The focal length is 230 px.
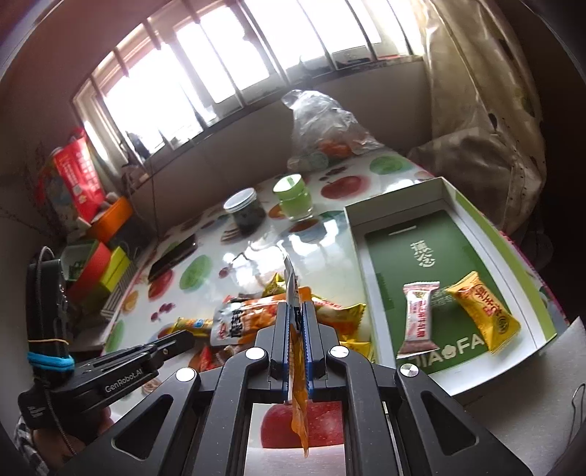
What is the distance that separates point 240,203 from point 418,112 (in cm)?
59.6

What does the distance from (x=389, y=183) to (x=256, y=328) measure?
0.306 m

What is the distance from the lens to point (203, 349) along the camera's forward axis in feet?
0.804

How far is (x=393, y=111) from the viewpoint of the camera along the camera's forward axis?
1.732 ft

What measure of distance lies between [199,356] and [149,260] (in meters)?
0.478

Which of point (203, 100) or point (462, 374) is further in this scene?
point (203, 100)

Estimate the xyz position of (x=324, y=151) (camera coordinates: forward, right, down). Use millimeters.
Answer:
(491, 76, -231)

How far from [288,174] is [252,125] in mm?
186

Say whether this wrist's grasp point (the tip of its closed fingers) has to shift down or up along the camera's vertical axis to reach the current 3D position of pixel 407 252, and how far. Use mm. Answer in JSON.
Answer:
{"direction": "up", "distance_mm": 33}

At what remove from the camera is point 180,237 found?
59.4cm

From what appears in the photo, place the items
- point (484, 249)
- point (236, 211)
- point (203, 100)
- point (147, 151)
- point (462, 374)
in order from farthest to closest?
point (147, 151)
point (203, 100)
point (236, 211)
point (484, 249)
point (462, 374)

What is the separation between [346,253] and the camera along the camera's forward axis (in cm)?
27.7

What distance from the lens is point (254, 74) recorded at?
0.538m

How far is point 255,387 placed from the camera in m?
0.065

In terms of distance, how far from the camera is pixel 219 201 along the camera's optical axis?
0.668m

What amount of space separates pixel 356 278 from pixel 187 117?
0.674 metres

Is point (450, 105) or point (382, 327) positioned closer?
point (382, 327)

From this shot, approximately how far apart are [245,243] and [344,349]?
0.342 meters

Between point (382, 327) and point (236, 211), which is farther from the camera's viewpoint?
point (236, 211)

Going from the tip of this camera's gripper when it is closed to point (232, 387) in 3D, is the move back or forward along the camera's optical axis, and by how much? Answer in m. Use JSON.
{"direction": "back", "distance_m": 0.070}

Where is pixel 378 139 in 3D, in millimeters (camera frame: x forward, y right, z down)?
(583, 257, -327)

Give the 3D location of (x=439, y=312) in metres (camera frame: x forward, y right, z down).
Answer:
(0.165, 0.132, 0.057)

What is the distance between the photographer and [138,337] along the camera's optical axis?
0.330 m

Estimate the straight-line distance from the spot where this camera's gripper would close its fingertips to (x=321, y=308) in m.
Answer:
0.081

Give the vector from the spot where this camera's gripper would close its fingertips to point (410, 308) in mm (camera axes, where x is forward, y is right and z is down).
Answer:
(38, 98, 14)

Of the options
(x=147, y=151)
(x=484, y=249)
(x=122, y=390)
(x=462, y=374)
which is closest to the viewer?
(x=122, y=390)

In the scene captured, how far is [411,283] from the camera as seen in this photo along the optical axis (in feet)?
0.658
